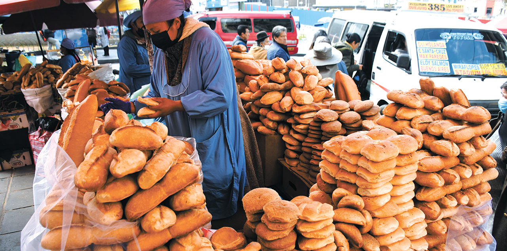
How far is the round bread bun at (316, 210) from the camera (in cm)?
126.2
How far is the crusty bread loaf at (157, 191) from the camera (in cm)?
103.1
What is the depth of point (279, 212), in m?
1.197
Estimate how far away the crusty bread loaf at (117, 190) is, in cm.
98.2
